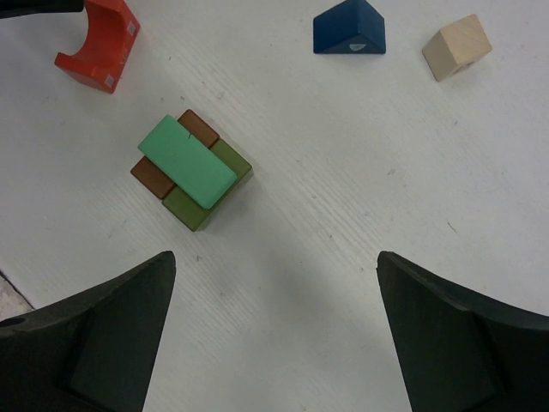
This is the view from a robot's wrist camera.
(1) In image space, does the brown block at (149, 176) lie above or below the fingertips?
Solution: above
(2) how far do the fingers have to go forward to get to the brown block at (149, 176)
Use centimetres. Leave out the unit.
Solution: 8.0
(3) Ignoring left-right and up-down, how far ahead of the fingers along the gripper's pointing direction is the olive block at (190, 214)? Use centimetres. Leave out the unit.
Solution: 6.0
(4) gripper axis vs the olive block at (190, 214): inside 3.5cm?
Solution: nope
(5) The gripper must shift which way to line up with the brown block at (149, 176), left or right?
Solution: left
